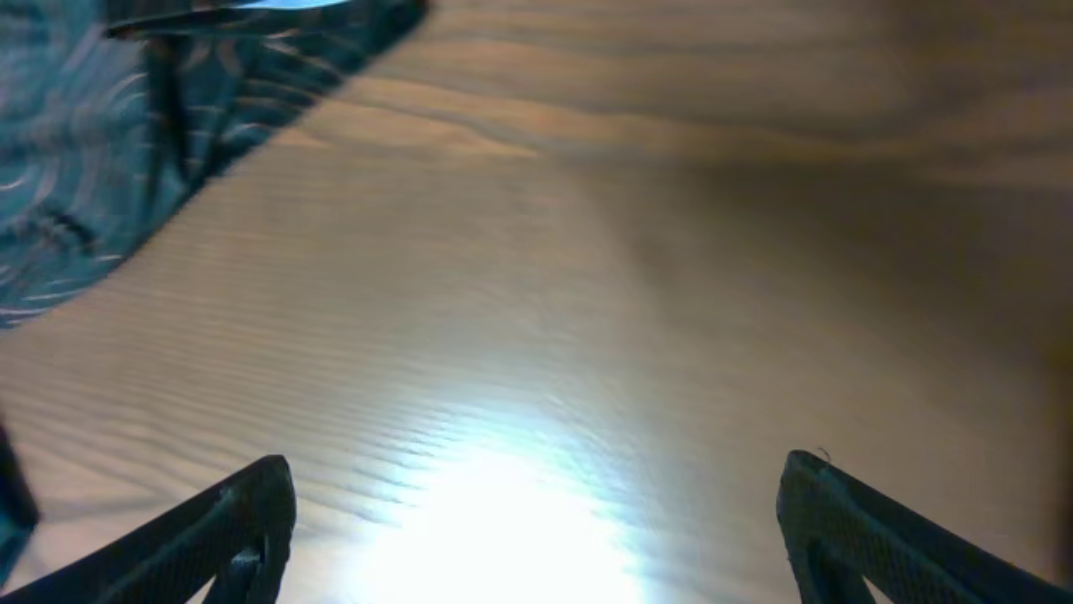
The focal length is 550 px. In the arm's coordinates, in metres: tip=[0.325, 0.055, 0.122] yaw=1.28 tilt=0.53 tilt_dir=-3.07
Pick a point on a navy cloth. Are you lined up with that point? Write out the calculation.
Navy cloth: at (155, 84)
Where the gripper would land: (600, 405)
Error right in the image ≈ -0.230 m
Error up in the image ≈ 0.159 m
Image right, in the arm's axes = (cos(yaw), sin(yaw)) = (cos(1.28), sin(1.28)) = (0.287, 0.958)
Image up, in the arm's axes = (-sin(yaw), cos(yaw)) = (-0.958, 0.287)
Move = error right · image right + error up · image up = -0.230 · (0.287, 0.958) + 0.159 · (-0.958, 0.287) = (-0.218, -0.175) m
New position = tip + move = (0.325, 0.055) + (-0.218, -0.175) = (0.107, -0.120) m
Distance to move = √((-0.218)² + (-0.175)²) = 0.280 m
Lined up (within 0.02 m)? 0.280 ≥ 0.02, so no
